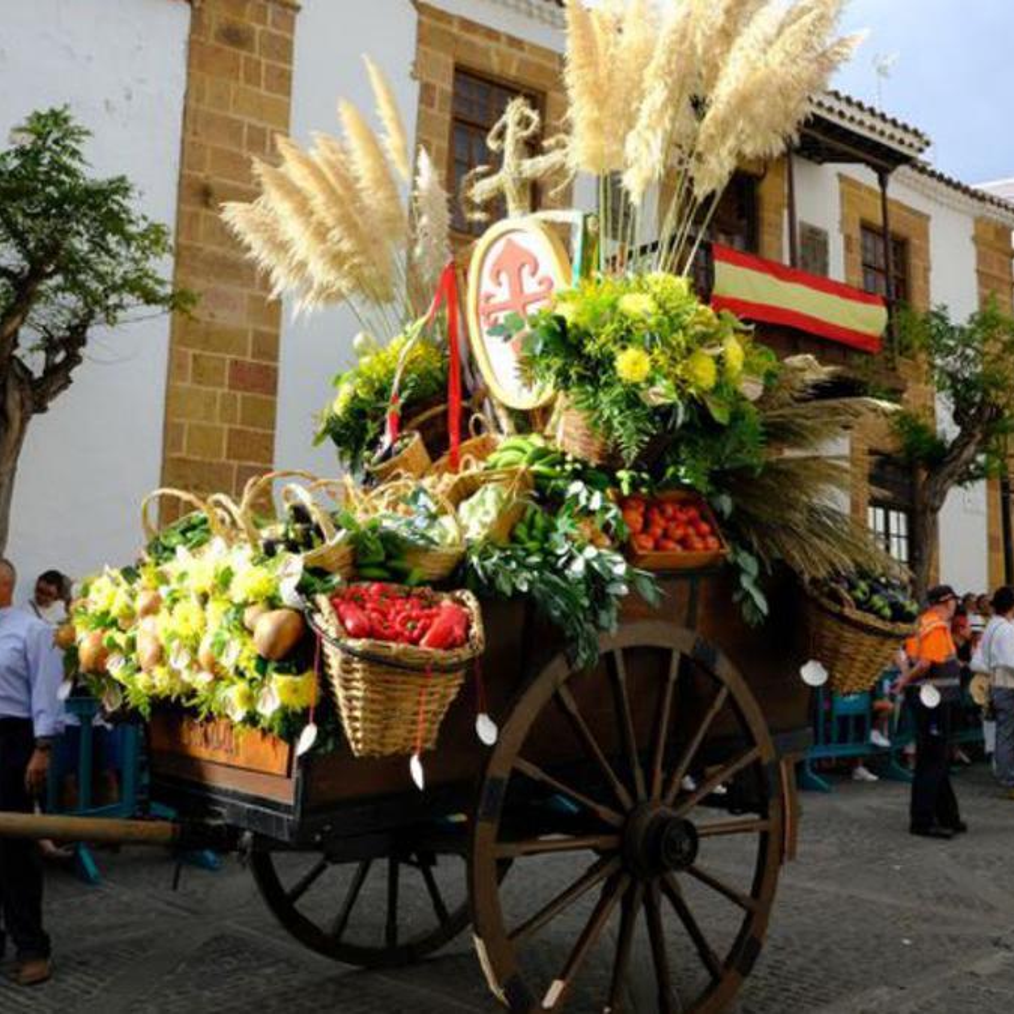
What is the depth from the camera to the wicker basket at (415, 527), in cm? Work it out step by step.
Edges: (420, 483), (420, 582)
True span across the line of sight ≈ 28.5 cm
Apparent span = 582 - 483 = 99 px
Focal length ≈ 1150 px
Depth = focal length · true span / apparent span = 1150 · 28.5 / 99 = 331.1 cm
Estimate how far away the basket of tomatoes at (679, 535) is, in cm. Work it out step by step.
Edges: (627, 537), (723, 537)
True span across the line of sight ≈ 31.7 cm
Apparent span = 723 - 627 = 96 px
Depth = focal length · true span / apparent span = 1150 · 31.7 / 96 = 379.7 cm
